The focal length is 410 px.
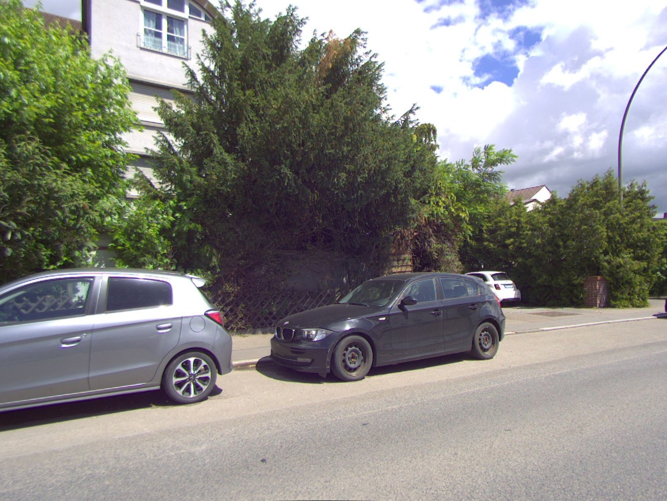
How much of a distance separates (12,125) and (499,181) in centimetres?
1318

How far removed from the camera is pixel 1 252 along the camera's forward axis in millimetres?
7046

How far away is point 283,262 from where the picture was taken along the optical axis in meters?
9.12

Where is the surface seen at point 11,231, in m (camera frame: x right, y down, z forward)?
(-5.23, -0.30, 6.58)

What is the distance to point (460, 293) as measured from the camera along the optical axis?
710 cm

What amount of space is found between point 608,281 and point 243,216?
48.7 ft

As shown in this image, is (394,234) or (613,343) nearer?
(613,343)

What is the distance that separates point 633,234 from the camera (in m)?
16.1

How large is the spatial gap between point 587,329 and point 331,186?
7.12 metres

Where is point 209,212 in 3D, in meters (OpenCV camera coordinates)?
(-2.51, -0.74, 8.28)

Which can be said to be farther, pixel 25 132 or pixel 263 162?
pixel 263 162

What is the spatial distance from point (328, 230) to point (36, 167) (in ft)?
19.2

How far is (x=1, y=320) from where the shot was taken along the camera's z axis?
3.69m

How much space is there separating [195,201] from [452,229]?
740 centimetres

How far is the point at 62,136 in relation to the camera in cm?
808

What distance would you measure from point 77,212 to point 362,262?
20.4 ft

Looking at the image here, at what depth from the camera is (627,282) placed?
52.8 ft

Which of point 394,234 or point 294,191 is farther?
point 394,234

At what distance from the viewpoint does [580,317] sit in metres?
12.1

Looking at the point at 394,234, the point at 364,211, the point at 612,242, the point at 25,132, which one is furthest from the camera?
the point at 612,242

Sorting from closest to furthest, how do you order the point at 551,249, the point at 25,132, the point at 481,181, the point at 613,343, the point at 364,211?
the point at 25,132 < the point at 613,343 < the point at 364,211 < the point at 481,181 < the point at 551,249

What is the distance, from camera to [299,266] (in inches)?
448

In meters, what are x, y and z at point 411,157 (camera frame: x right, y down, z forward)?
(1.78, -2.05, 9.51)
